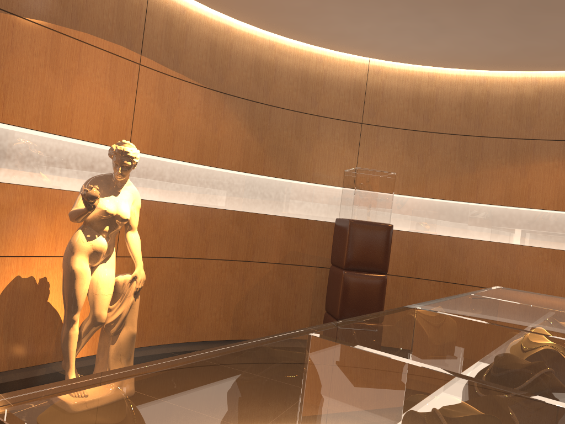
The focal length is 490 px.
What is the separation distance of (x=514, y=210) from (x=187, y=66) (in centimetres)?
375

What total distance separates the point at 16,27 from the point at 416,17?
10.4 ft

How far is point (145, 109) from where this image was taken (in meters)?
4.29

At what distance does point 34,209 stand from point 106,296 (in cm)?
87

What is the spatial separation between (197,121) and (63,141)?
134 centimetres

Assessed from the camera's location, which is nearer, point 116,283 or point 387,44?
point 116,283

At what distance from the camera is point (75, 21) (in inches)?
146

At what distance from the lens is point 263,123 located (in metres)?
5.15

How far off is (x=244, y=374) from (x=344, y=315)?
4.07 meters

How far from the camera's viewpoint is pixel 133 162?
335cm

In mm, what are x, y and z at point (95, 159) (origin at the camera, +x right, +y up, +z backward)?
(-1512, 425, -3949)

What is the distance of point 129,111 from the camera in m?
4.17

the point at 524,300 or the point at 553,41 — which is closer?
the point at 524,300

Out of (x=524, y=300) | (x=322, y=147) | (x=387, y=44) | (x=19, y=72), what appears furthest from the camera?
(x=322, y=147)

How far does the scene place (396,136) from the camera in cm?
557

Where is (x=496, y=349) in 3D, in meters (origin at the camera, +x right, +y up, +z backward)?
(0.46, -0.29, -1.05)

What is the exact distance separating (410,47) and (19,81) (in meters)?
3.58

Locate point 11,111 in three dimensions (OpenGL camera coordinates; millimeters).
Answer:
(-1878, 697, -3388)

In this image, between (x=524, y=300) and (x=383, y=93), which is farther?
(x=383, y=93)

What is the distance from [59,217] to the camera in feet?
12.3

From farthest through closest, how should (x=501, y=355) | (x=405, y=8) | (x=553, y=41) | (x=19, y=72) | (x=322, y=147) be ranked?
1. (x=322, y=147)
2. (x=553, y=41)
3. (x=405, y=8)
4. (x=19, y=72)
5. (x=501, y=355)

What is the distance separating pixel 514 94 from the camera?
5.39 metres

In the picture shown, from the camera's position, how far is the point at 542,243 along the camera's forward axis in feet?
17.1
